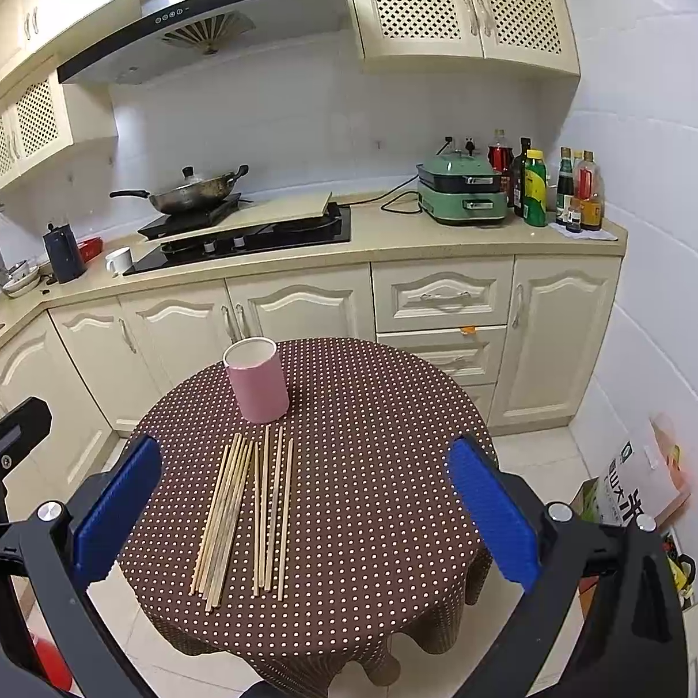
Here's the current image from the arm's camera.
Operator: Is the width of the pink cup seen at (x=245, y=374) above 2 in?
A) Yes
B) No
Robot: A
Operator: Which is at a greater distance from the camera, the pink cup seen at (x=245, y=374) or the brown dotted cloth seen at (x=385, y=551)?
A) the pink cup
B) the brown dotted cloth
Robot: A
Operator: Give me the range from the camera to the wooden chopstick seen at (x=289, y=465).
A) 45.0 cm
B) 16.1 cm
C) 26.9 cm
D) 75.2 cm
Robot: A
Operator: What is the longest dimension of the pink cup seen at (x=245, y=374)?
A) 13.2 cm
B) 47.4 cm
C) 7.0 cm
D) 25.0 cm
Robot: A
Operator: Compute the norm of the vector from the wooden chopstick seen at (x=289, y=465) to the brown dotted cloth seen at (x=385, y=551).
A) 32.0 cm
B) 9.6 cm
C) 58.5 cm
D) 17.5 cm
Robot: D
